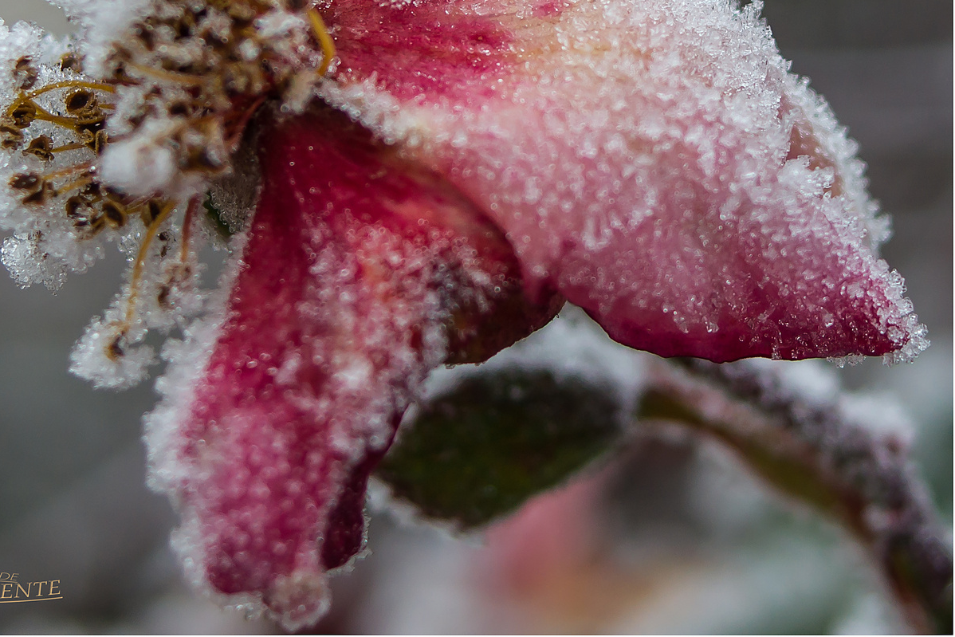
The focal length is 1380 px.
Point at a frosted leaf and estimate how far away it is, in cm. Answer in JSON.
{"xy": [512, 424], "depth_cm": 7.7}
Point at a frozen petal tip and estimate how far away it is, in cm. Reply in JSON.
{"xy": [618, 125], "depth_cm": 5.8}
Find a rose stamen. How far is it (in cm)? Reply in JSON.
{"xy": [139, 273], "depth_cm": 6.2}
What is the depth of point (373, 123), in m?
0.059
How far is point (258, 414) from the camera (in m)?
0.056
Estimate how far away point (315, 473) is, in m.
0.055
